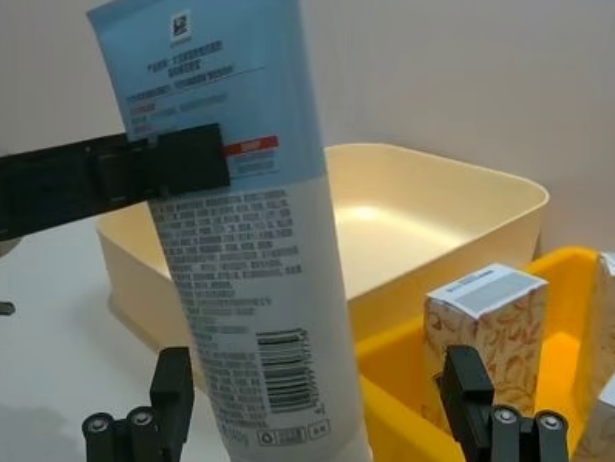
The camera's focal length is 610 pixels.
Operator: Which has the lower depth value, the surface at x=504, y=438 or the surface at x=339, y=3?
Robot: The surface at x=504, y=438.
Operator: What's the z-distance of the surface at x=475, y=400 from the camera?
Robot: About 0.156m.
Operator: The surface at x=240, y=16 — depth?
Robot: About 0.159m.
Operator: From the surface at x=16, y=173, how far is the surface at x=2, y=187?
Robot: About 0.006m.
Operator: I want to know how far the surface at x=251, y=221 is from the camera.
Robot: About 0.173m.
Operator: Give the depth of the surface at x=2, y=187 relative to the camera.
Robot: About 0.168m.
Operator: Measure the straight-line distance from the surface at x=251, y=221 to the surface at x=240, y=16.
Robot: About 0.055m.
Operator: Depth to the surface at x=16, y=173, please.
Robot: About 0.167m.
